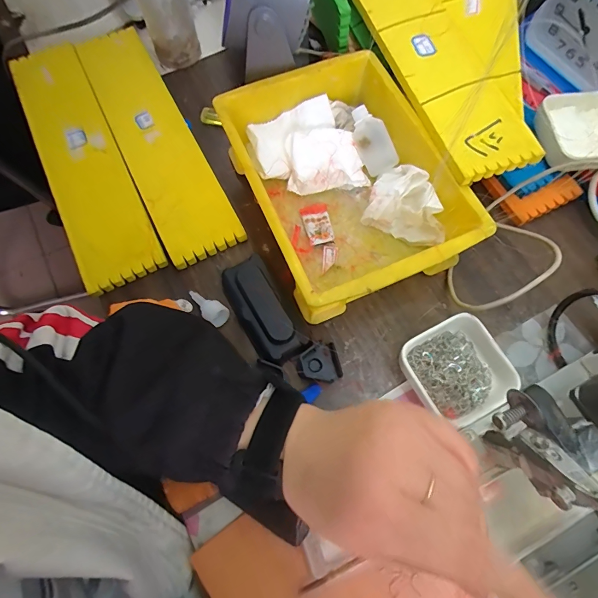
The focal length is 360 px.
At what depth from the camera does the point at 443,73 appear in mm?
365

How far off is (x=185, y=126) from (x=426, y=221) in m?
0.299

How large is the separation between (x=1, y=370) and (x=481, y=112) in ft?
1.449

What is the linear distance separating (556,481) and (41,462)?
0.912 ft

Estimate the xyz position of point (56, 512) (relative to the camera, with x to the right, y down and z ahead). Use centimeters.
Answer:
(-14.3, 12.6, 21.5)

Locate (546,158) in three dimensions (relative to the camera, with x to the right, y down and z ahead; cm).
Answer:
(25.5, -14.4, 37.5)

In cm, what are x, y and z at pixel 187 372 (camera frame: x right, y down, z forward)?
(-7.6, 5.0, 24.7)

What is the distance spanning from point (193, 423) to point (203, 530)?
0.129m

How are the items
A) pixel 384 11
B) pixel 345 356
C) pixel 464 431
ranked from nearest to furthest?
pixel 464 431, pixel 345 356, pixel 384 11

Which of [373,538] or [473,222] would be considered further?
[473,222]

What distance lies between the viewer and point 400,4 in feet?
1.314

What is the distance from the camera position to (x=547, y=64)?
0.428 meters

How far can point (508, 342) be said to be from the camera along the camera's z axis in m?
0.355

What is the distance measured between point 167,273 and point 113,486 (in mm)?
201

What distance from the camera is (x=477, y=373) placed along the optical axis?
329 mm

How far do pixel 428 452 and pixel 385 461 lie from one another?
0.026 meters

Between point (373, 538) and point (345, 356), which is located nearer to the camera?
point (373, 538)

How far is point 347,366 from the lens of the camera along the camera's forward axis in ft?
1.136

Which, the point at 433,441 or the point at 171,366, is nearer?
the point at 433,441

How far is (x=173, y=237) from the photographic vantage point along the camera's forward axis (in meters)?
0.362

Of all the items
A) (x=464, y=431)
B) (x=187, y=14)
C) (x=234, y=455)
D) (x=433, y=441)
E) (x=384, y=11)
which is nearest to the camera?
(x=433, y=441)

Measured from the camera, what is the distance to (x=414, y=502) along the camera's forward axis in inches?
6.48

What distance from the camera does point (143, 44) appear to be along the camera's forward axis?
51.5 centimetres
